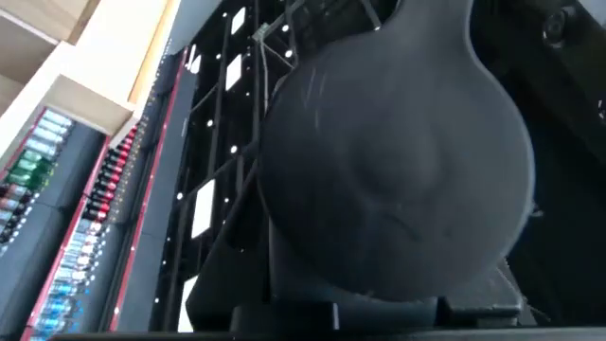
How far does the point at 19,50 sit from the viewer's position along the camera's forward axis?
23.65 inches

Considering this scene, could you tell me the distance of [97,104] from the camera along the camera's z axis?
0.71m
